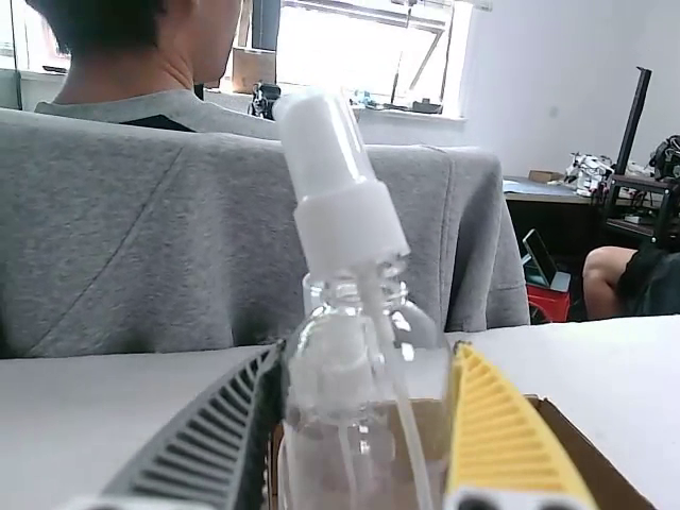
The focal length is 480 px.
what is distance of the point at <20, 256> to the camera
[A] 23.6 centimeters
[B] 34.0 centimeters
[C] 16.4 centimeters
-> B
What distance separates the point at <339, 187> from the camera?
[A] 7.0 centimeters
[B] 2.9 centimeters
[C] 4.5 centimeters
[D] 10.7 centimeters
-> D
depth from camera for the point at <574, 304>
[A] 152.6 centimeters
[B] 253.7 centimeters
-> A
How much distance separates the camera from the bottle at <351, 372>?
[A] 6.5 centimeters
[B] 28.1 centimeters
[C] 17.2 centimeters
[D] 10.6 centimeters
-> D
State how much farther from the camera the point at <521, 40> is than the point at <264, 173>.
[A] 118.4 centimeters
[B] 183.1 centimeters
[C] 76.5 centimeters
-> B
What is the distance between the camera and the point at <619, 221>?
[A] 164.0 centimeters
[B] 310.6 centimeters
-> A
